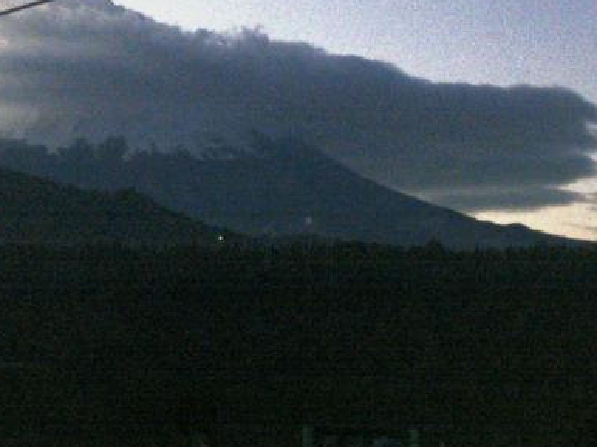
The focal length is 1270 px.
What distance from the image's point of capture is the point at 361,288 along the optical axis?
1964cm

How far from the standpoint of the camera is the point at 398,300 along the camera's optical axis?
64.3 ft

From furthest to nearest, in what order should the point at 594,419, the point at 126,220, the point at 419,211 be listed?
the point at 419,211
the point at 126,220
the point at 594,419

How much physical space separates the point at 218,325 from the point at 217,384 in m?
0.96

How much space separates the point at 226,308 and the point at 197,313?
1.63ft

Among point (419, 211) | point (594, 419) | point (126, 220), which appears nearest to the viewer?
point (594, 419)

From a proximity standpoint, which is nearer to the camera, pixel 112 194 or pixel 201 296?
pixel 201 296

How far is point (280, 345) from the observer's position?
19475 mm

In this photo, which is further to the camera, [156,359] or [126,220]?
[126,220]

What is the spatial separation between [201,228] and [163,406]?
10.6 metres

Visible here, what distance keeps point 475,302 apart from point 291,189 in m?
23.4

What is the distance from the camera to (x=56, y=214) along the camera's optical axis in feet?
99.4

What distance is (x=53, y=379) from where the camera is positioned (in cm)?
1978

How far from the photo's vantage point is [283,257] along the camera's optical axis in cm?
2000

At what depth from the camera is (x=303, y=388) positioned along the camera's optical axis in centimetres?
1908

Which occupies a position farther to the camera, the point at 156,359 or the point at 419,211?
the point at 419,211

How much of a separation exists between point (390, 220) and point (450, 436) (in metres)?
17.4

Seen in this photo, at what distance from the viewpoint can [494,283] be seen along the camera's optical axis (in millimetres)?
19437

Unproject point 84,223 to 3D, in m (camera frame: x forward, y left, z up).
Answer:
(29.79, 5.04, 0.00)

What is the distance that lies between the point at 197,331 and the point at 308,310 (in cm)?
178

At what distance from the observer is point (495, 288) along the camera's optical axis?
63.7 feet

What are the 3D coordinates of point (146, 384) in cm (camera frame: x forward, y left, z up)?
(1952, 234, -247)

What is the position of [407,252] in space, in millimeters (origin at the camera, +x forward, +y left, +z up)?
(19807, -1697, -456)
